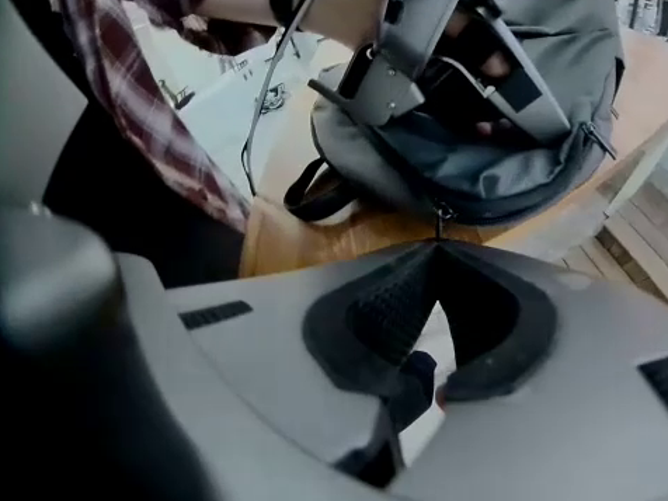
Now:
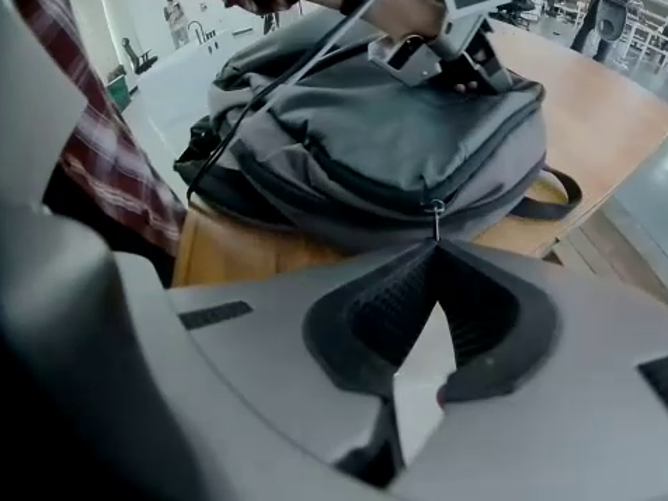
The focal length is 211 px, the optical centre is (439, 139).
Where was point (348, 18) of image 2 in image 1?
moved
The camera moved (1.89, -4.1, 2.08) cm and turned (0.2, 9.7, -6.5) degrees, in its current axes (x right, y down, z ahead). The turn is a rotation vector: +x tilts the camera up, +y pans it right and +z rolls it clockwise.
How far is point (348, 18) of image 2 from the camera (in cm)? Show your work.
Match in image 1: it moved, so can't triangulate
Estimated depth ≈ 17.3 cm
